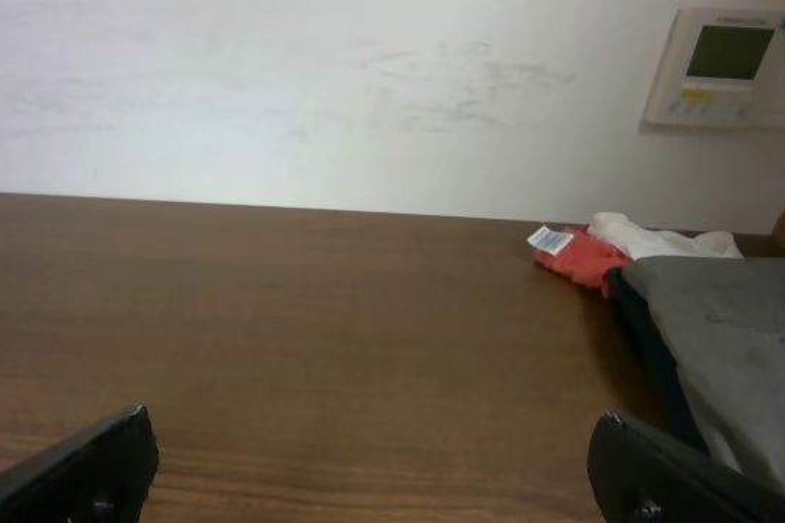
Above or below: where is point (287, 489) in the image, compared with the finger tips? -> below
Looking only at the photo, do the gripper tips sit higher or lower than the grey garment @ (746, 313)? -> lower
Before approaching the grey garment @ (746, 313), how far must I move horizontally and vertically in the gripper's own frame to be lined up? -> 29.1 centimeters to the right; 11.9 centimeters down
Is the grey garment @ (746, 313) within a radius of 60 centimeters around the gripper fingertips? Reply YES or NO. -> YES
